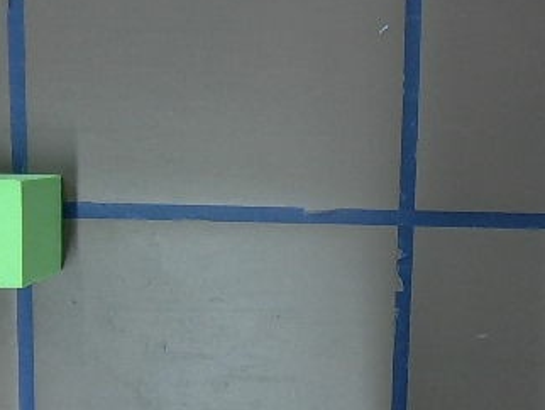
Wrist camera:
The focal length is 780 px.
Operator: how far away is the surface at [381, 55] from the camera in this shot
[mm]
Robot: 482 mm
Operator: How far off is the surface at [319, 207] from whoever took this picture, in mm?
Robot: 491 mm
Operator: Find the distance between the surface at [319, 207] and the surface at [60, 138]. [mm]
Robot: 166 mm
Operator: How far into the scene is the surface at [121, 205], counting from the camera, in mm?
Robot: 503 mm
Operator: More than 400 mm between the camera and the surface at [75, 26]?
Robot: yes
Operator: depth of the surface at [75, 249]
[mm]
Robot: 508 mm
